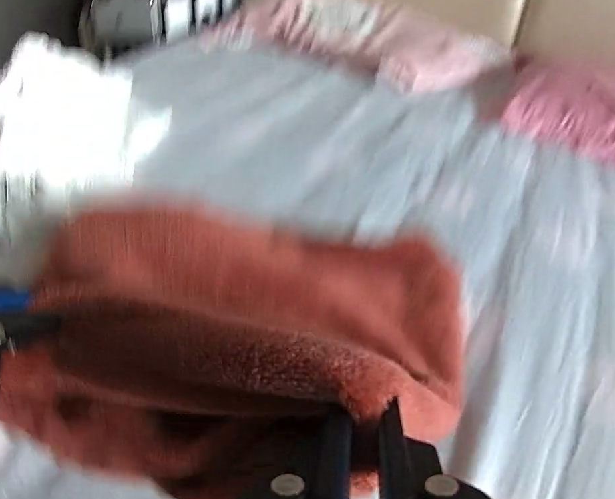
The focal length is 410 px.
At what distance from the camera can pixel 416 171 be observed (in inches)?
21.16

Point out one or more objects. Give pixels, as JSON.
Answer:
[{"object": "garment", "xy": [251, 328]}]

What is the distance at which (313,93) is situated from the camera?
2.363 feet

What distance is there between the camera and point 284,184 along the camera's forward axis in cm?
51.7

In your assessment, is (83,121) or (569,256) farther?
(83,121)

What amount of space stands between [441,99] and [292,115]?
29.2cm

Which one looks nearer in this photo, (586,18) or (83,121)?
(83,121)

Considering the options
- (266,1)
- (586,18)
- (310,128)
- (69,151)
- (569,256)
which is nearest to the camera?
(569,256)

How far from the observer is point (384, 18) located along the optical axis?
91.5 centimetres

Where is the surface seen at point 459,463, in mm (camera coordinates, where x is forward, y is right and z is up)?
(265, 111, -161)

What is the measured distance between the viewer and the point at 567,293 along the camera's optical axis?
381 mm

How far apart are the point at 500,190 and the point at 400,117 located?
0.229m

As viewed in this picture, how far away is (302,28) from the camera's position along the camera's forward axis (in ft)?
2.926

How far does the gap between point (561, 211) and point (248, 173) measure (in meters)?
0.424

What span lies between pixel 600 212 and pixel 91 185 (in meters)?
0.725

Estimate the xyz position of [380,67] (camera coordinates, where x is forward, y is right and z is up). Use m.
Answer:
(0.727, 0.128, 0.352)

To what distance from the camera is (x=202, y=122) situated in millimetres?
649

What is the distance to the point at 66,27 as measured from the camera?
1366 millimetres
